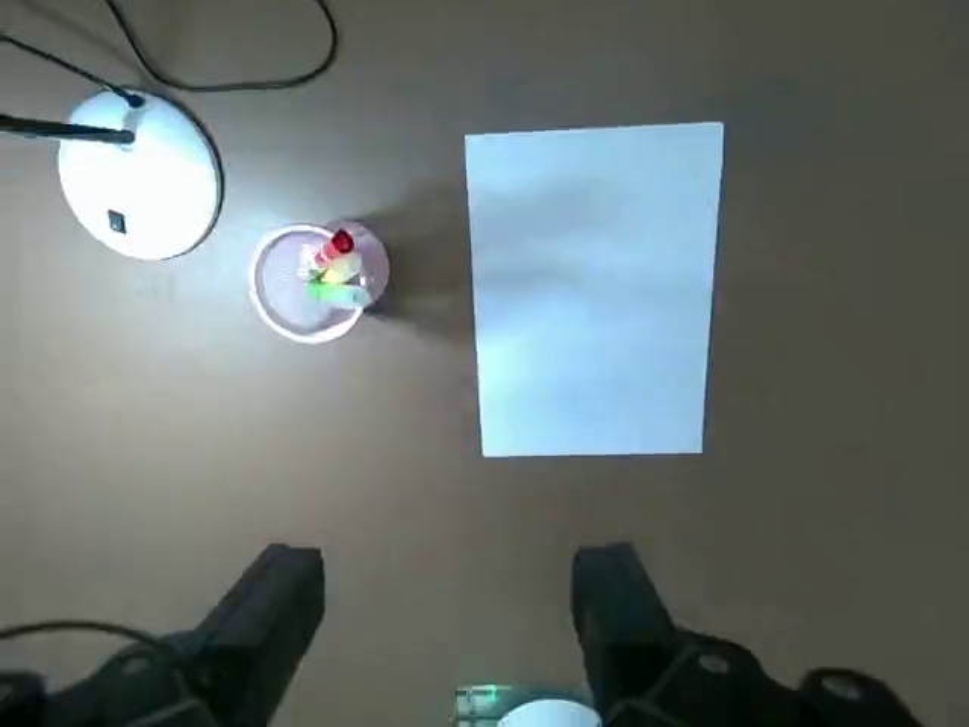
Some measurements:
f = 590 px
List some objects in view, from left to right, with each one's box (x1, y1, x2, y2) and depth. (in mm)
white round object: [58, 91, 223, 261], 495 mm
white round object: [250, 224, 363, 344], 475 mm
colorful marker: [315, 229, 354, 268], 397 mm
white paper sheet: [465, 123, 724, 457], 514 mm

